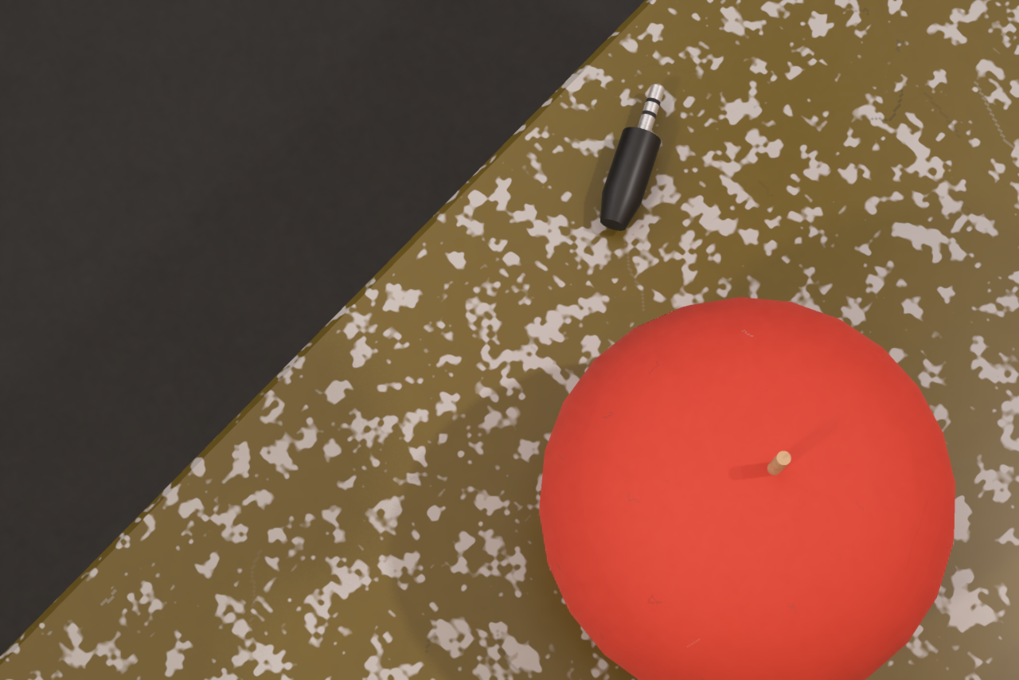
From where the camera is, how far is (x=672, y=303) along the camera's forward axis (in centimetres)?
35.7

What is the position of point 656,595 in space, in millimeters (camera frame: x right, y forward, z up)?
(27, 273, -47)

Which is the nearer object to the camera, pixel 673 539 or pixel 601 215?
pixel 673 539

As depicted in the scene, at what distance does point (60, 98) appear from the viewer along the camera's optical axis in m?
1.36

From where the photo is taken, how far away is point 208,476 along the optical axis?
1.137ft

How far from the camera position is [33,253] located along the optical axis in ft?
4.33

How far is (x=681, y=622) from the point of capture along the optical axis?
27.3 centimetres

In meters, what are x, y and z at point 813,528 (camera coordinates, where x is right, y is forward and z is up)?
(0.054, 0.267, -0.034)

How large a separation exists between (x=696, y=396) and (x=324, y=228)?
42.24 inches

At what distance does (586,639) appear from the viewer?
336 millimetres

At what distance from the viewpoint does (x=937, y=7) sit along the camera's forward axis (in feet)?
1.24

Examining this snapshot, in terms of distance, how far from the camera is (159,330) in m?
1.30

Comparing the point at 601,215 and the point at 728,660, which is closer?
the point at 728,660

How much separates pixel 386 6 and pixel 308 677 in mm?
1115

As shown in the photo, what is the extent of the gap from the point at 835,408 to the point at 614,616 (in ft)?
0.19

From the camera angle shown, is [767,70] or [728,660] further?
[767,70]

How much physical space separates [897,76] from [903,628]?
151 mm

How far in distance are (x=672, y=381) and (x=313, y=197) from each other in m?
1.08

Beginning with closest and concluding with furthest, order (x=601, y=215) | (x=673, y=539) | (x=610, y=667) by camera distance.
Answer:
(x=673, y=539) < (x=610, y=667) < (x=601, y=215)

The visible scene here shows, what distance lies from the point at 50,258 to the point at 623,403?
1.12m

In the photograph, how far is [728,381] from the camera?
276 mm

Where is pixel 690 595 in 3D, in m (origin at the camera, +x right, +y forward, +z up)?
(0.033, 0.270, -0.046)

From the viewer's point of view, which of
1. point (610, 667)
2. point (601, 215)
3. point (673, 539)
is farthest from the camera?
point (601, 215)
